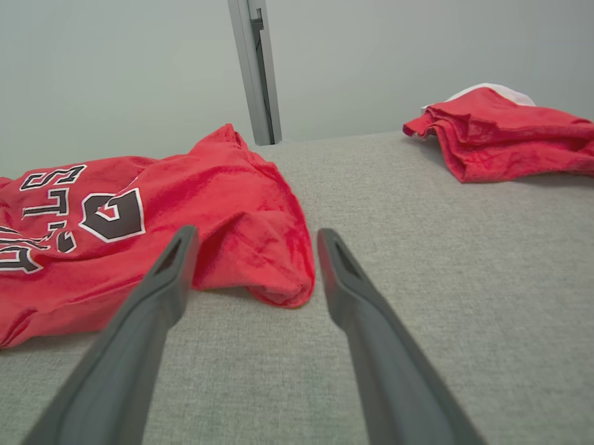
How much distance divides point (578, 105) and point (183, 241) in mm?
809

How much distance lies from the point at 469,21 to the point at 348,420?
64.8 centimetres

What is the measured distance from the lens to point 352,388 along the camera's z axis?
5.57 inches

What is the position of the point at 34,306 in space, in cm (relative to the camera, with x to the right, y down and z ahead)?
(-15.8, 5.1, 16.2)

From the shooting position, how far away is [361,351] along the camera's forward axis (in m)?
0.07

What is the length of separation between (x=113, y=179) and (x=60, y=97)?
1.863ft

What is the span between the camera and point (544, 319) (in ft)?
0.53

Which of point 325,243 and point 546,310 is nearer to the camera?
point 325,243

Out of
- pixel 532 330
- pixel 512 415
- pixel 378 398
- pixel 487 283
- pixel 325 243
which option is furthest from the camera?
pixel 487 283

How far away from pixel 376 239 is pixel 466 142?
0.413 ft

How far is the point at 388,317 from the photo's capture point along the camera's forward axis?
0.08 m

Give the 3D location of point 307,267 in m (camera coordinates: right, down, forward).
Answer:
(0.006, 0.027, 0.185)

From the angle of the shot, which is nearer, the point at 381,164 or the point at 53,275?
the point at 53,275

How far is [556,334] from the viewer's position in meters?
0.16

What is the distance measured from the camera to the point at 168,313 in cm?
7.7

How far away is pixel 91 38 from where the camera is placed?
0.54m

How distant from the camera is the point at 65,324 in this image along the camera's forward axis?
153mm

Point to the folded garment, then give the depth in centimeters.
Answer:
(522, 136), 25.4 centimeters
